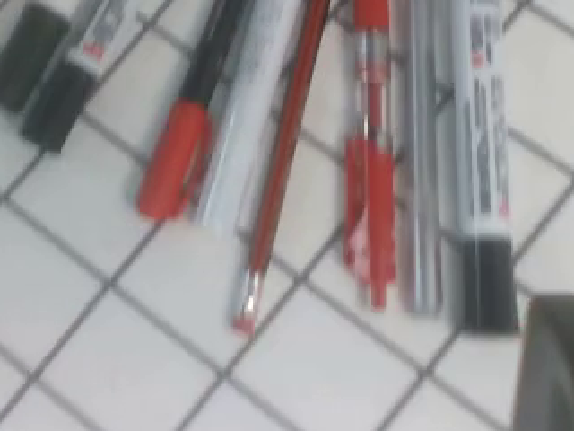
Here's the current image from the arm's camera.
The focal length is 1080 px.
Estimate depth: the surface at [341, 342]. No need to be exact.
14in

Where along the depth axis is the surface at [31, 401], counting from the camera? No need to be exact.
14in

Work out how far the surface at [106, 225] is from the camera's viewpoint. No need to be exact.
14in

